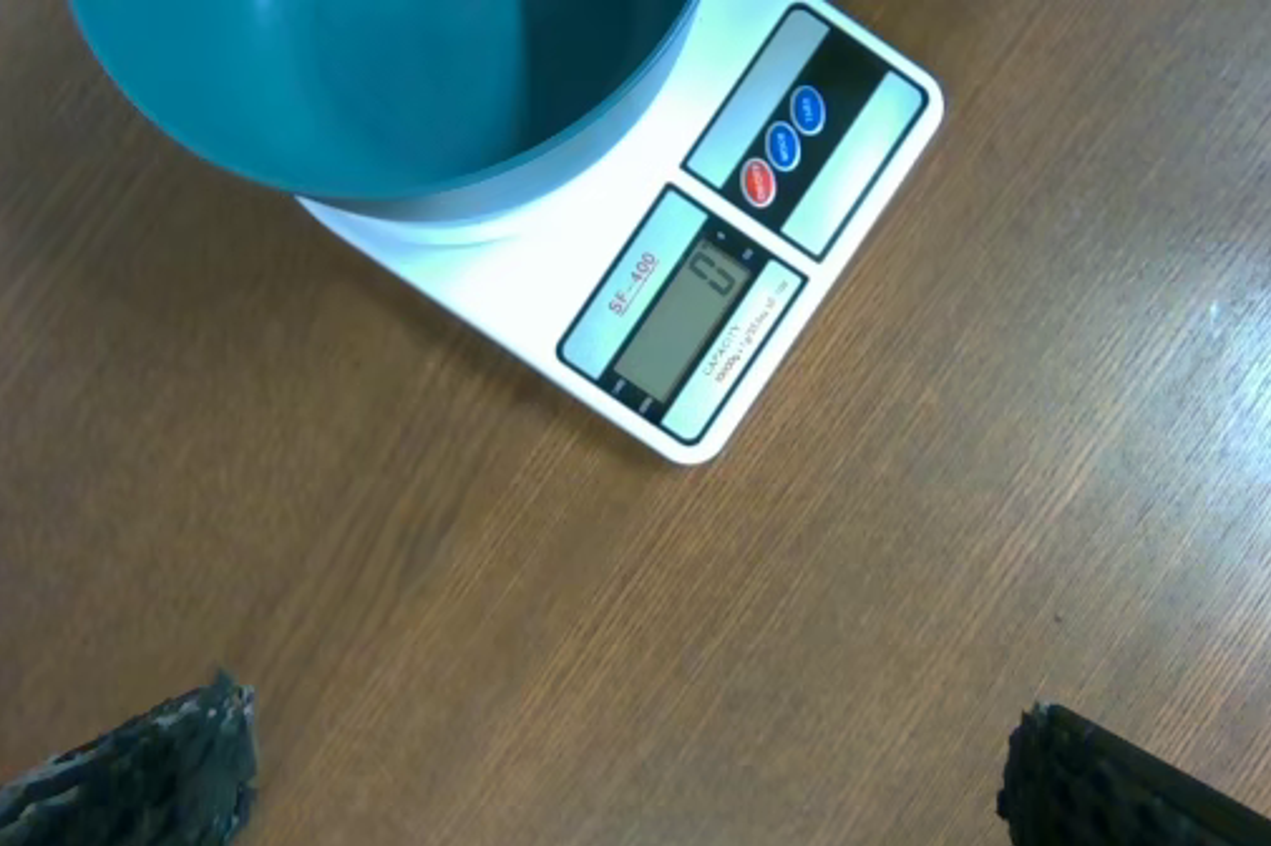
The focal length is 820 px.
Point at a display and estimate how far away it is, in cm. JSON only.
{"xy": [683, 318], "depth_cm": 26.6}
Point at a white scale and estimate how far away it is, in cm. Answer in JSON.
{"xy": [645, 280], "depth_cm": 26.6}
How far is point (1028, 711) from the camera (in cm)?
26.6
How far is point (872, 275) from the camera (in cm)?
28.1
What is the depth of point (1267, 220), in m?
0.272
